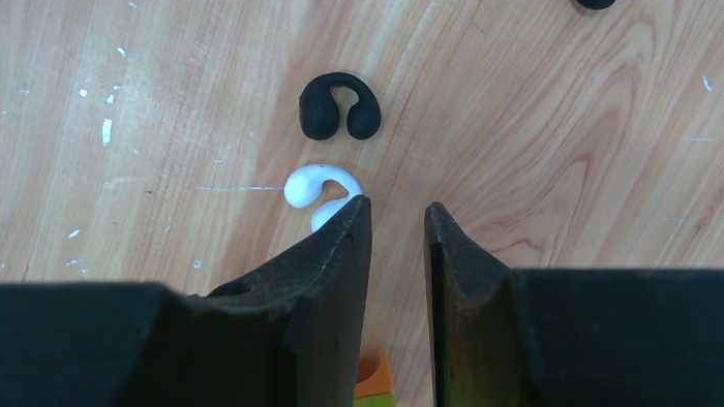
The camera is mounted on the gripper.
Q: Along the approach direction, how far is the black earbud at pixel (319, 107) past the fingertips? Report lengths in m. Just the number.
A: 0.020
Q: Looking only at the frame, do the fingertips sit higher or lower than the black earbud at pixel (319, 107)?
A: lower
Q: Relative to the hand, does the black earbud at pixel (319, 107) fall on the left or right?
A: left
